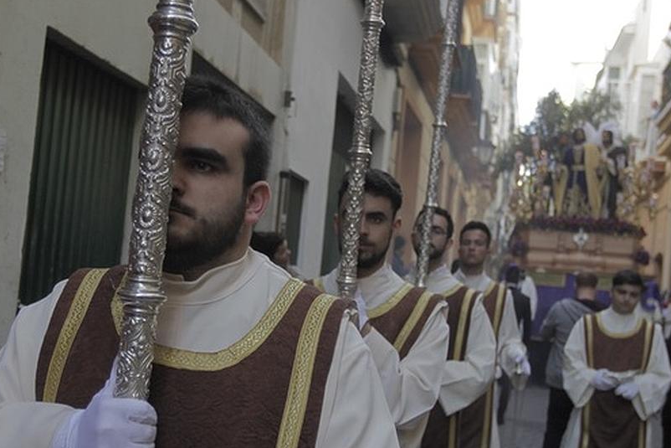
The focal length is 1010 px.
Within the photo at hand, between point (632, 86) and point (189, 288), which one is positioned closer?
point (189, 288)

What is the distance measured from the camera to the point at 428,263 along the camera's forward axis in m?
5.56

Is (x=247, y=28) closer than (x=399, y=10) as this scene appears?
Yes

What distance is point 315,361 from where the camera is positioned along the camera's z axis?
1991 mm

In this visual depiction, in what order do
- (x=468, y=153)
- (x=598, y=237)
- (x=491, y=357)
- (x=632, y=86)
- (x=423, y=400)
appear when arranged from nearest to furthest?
(x=423, y=400) → (x=491, y=357) → (x=598, y=237) → (x=468, y=153) → (x=632, y=86)

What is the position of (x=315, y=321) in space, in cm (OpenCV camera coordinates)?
(-4, 20, 206)

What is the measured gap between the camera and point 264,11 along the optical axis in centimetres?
888

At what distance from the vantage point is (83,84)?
18.1 ft

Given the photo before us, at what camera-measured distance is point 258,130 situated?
2097mm

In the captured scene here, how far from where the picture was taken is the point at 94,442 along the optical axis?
1.72m

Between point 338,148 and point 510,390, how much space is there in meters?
3.77

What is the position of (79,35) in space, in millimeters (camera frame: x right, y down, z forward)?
(-1301, -955, 5077)

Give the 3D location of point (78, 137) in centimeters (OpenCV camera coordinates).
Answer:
(-143, -48, 554)

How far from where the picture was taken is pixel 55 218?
5.36 meters

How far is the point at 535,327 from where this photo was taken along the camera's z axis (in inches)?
637

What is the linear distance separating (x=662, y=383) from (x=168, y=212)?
5.80 meters

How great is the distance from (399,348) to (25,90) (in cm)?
208

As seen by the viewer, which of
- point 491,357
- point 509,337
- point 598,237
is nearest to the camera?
point 491,357

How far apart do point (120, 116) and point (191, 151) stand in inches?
164

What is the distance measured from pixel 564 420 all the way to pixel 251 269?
6689 mm

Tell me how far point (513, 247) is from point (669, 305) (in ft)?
11.5

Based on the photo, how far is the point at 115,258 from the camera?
614cm

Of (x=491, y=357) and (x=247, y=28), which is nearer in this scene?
(x=491, y=357)
